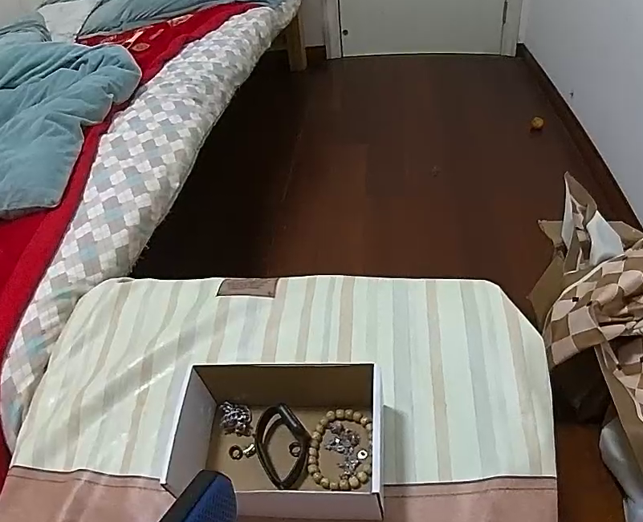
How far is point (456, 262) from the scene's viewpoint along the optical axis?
123.8cm

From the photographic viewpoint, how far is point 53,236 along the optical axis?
2.330 ft

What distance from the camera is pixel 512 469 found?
393 mm

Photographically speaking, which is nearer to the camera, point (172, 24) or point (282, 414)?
point (282, 414)

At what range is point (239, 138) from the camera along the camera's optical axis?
1.85 metres

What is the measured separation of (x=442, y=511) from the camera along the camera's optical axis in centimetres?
37.9

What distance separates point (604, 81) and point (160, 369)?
145.8 centimetres

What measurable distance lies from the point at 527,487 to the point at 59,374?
1.817ft

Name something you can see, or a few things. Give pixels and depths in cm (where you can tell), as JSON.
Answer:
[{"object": "black band", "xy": [267, 435]}, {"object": "shallow open cardboard box", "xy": [179, 431], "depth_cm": 40.5}, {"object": "wooden bead bracelet", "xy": [317, 436]}]

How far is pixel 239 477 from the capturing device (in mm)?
433

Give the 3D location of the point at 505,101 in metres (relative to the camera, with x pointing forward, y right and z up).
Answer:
(1.870, 0.718, 0.680)

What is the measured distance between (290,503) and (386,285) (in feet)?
0.95

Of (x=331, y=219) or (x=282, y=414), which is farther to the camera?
(x=331, y=219)

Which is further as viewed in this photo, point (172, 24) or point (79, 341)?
point (172, 24)

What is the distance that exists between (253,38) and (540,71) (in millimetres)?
1280

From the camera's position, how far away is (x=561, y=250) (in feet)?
3.06

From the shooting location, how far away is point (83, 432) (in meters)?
0.49

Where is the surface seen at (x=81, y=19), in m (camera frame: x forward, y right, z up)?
(1.873, -1.145, 1.107)
